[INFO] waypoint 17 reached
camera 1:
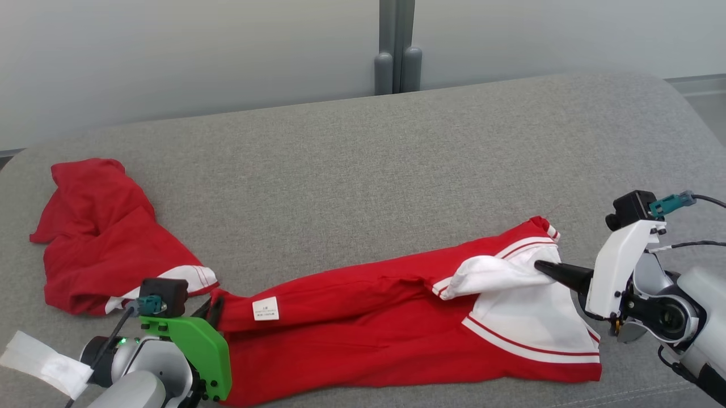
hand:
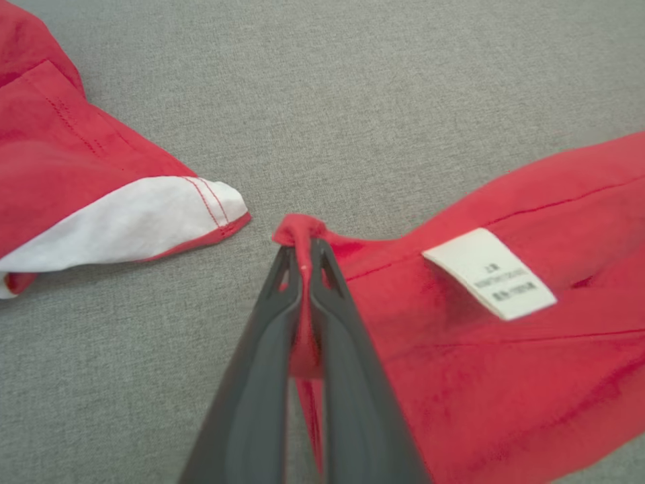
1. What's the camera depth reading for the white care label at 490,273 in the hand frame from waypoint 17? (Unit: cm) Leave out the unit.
10
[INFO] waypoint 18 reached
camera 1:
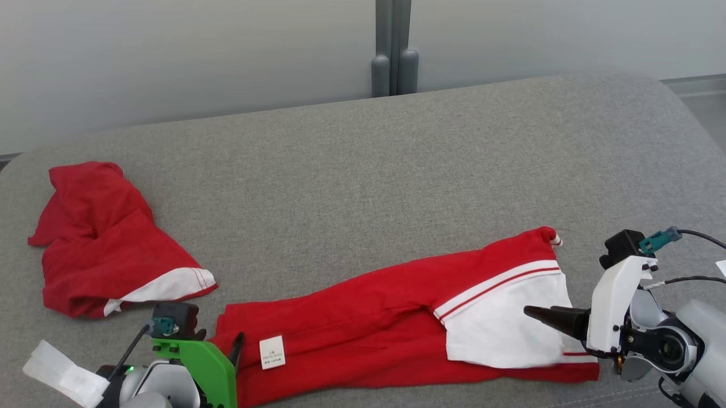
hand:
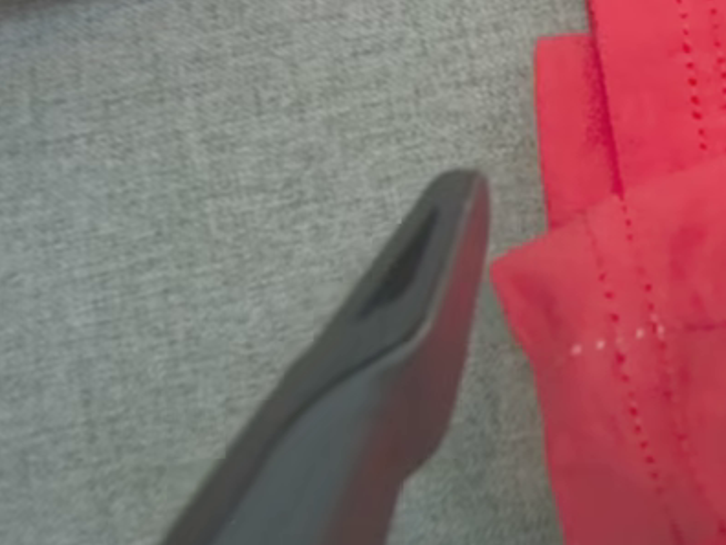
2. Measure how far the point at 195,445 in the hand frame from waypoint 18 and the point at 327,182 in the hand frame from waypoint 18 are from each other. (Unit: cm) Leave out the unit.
4
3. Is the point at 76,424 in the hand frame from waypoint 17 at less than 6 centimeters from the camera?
Nope.
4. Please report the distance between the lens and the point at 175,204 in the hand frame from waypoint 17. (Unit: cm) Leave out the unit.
15
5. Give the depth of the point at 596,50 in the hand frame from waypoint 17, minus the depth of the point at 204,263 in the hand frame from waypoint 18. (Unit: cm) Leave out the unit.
12
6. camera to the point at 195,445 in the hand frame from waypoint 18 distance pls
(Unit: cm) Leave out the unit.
15
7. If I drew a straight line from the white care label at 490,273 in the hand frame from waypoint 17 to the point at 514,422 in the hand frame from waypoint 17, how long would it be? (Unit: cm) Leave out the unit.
9
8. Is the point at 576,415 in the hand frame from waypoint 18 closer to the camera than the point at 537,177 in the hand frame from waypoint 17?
Yep.
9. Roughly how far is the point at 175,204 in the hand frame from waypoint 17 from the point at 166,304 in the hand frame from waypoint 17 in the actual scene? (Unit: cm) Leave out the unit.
5
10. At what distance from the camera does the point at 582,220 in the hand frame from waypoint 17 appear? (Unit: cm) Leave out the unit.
13
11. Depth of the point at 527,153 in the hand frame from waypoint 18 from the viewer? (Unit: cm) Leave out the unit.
14
